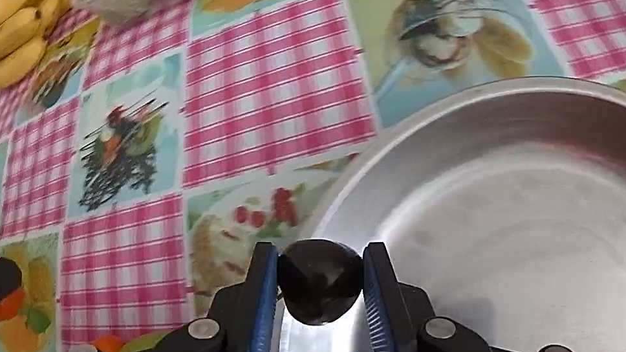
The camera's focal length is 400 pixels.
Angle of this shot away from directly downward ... 28°
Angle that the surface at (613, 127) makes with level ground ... 59°
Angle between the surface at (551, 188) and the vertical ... 85°
